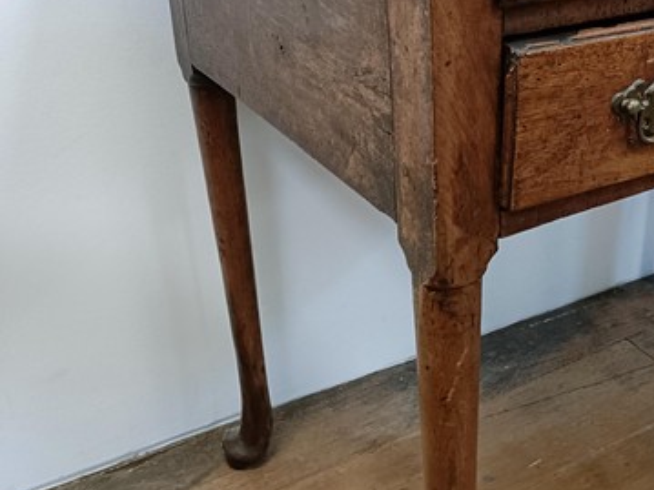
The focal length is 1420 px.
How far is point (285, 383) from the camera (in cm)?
195.6
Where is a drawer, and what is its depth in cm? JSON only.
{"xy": [600, 90], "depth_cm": 113.5}
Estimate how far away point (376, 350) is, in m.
2.038
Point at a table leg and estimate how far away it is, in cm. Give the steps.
Pixel: (235, 266)
Opposite edges: (210, 81), (257, 463)
Span in the image = √((257 − 210)² + (463 − 81)²) = 385 px
True span ≈ 45.2 cm
Distance = focal length × true span ÷ span in the image = 1420 × 45.2 ÷ 385 = 166.7 cm
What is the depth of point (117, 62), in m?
1.629
